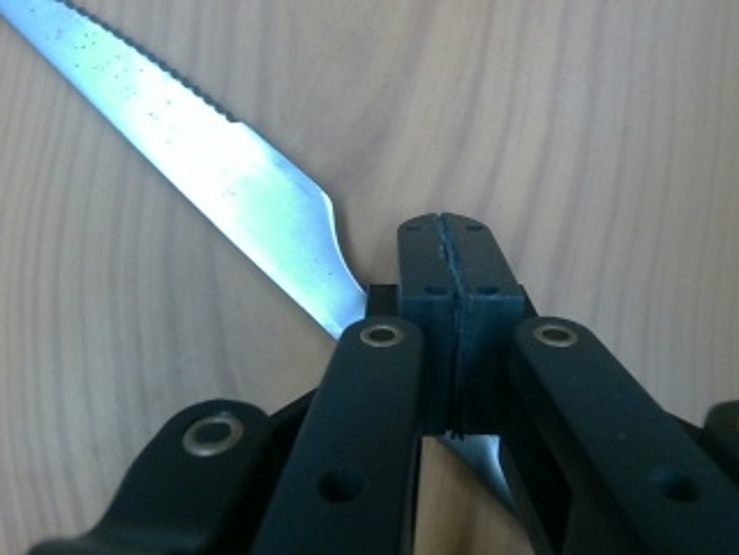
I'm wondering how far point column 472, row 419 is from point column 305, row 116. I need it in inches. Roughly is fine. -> 3 inches
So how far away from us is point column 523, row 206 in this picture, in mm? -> 111 millimetres
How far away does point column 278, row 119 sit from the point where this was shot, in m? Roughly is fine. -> 0.11 metres
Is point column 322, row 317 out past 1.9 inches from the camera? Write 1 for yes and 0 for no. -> 1
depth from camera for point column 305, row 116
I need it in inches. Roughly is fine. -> 4 inches
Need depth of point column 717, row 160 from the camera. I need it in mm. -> 108 millimetres
